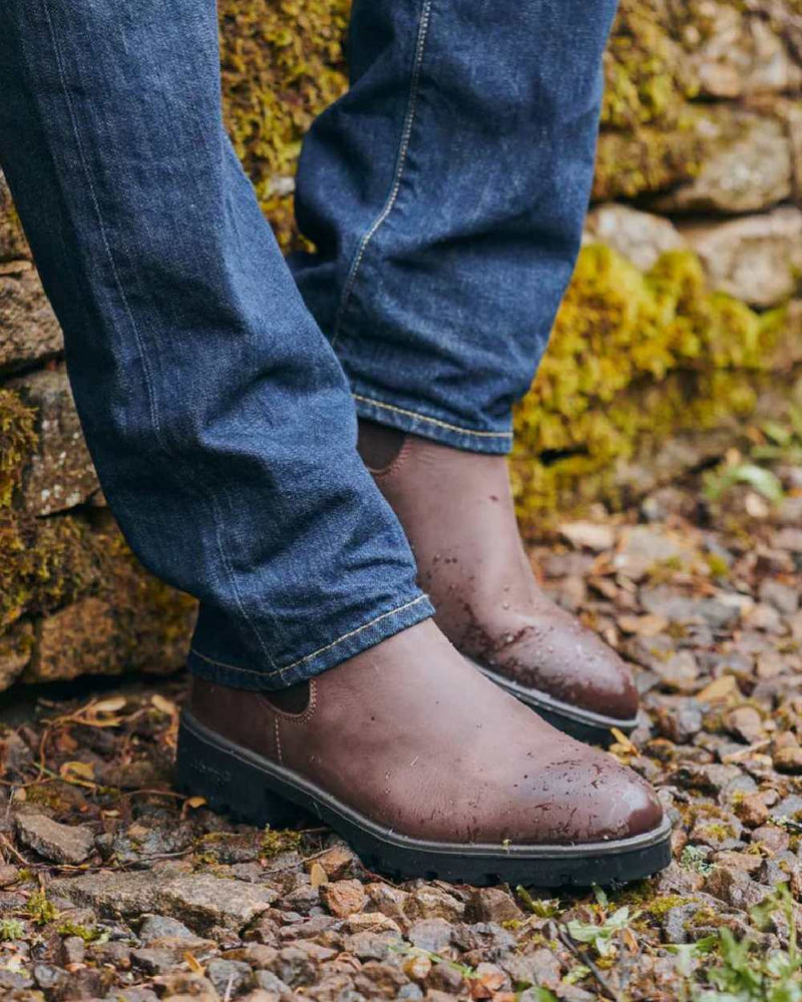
Q: What would the black rubber sole at 385,847 measure tip to tip, in centimeters? Reply in plain English.
A: That's around 28.8 centimetres.
Q: The brown leather boot at 422,773, length end to end, in centimeters? Reply in plain English.
A: Looks like 28.9 centimetres.
Q: If I drew a straight line from the jeans cuff at 317,656 to the grey stone at 171,898, how long would it be, in centimeters? Reply in plain English.
A: I'd say 16.0 centimetres.
